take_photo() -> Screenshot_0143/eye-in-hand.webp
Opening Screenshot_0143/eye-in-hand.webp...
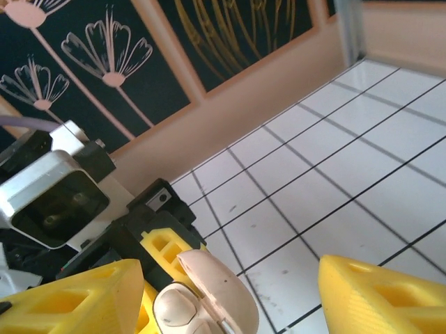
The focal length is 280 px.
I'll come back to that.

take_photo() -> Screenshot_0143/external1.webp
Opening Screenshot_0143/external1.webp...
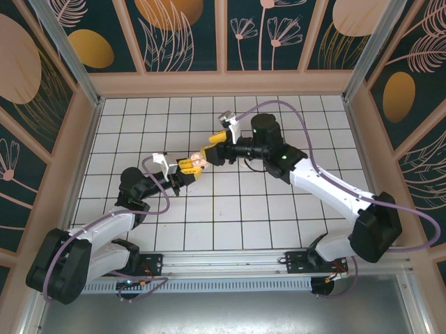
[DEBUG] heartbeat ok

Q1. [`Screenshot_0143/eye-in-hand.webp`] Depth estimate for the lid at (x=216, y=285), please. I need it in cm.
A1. 11 centimetres

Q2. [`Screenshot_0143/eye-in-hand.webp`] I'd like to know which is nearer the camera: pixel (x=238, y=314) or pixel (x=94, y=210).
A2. Pixel (x=238, y=314)

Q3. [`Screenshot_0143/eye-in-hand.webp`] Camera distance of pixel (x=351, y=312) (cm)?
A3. 7 centimetres

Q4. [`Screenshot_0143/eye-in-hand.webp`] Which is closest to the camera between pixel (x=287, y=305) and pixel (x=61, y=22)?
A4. Pixel (x=287, y=305)

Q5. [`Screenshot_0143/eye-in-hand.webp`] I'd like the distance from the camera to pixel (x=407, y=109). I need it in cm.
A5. 50 centimetres

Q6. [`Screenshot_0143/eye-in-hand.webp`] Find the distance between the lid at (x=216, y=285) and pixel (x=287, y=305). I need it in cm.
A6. 29 centimetres

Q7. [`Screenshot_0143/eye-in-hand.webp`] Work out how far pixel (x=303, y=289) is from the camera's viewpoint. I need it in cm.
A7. 36 centimetres

